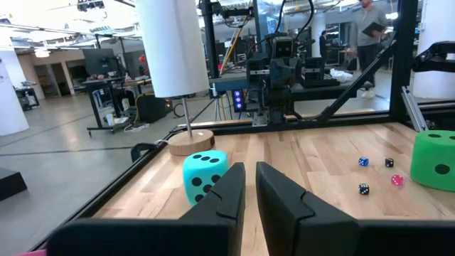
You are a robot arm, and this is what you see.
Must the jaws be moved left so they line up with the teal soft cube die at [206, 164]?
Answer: Yep.
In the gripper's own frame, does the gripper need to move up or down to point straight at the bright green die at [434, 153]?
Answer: down
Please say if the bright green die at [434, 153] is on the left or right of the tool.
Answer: right
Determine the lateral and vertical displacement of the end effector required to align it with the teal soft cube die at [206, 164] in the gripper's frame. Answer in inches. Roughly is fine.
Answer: left 2, down 5
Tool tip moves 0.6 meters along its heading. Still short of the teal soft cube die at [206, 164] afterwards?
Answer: Nope.
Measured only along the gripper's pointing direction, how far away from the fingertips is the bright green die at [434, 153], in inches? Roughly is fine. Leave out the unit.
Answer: 9
